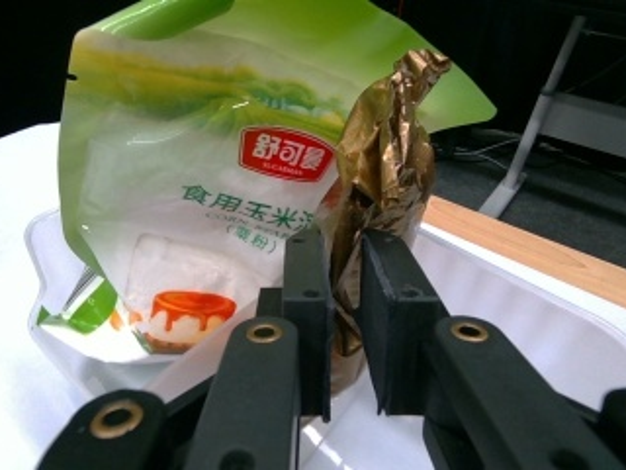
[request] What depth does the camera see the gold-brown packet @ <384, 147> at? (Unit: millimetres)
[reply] 97 mm.
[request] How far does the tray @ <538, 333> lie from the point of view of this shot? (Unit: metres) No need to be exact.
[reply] 0.18 m.
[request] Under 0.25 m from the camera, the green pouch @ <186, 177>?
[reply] Yes.
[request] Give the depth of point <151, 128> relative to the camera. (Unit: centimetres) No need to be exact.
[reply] 14 cm.
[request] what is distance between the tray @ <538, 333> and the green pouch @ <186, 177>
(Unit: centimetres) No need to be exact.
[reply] 16 cm.
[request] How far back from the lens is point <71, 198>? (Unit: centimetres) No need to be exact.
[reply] 15 cm.
